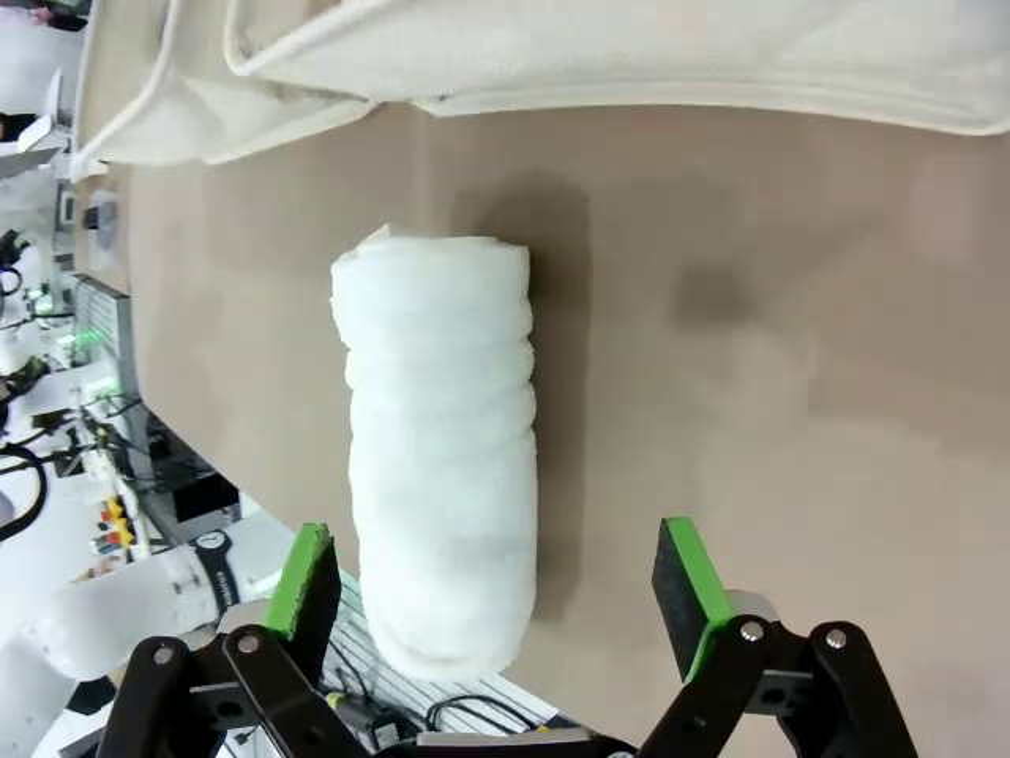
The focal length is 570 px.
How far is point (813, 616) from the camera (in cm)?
19.7
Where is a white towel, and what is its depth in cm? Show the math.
Pixel: (442, 488)
Edges: (350, 458), (536, 448)
Size in pixels = sqrt((536 - 350)**2 + (458 - 448)**2) = 186 px
Actual size ~ 7.9 cm
Depth = focal length * actual size / size in pixels = 570 * 7.9 / 186 = 24.2 cm
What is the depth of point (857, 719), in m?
0.069
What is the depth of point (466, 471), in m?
0.222
